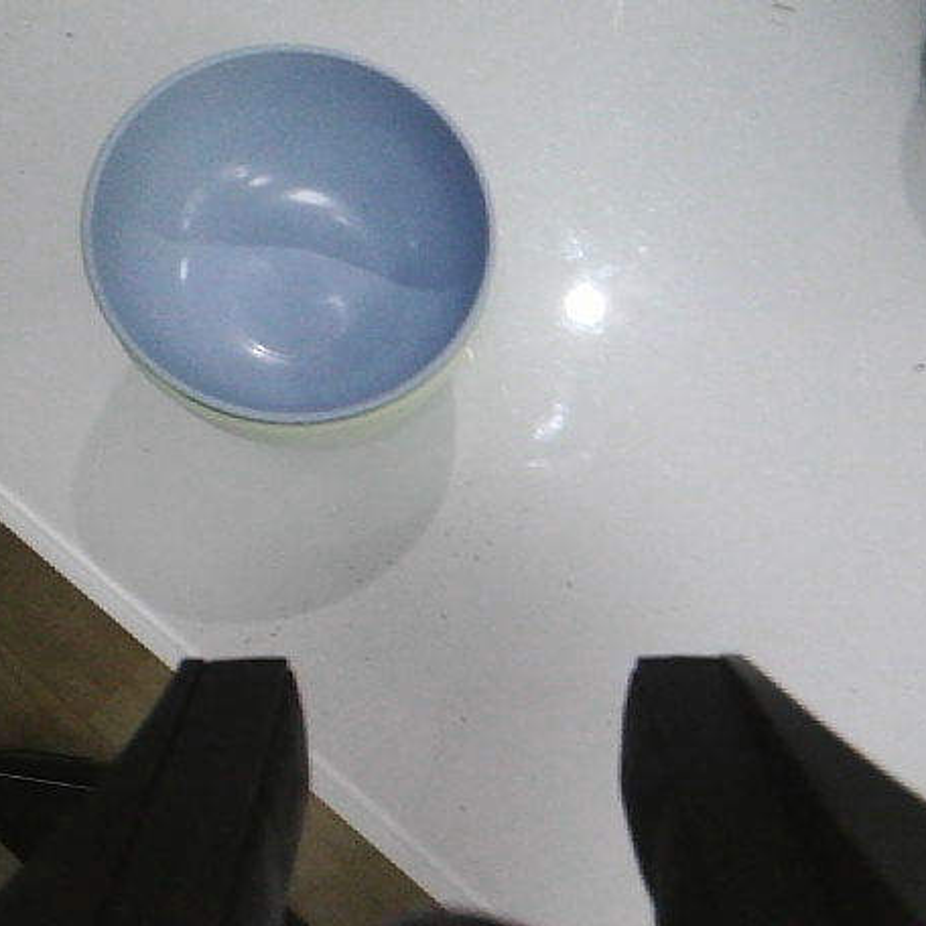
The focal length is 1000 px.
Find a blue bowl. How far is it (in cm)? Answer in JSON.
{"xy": [287, 232], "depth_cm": 39.0}
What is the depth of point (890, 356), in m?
0.41
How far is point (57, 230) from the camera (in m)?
0.42
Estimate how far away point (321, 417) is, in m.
0.32
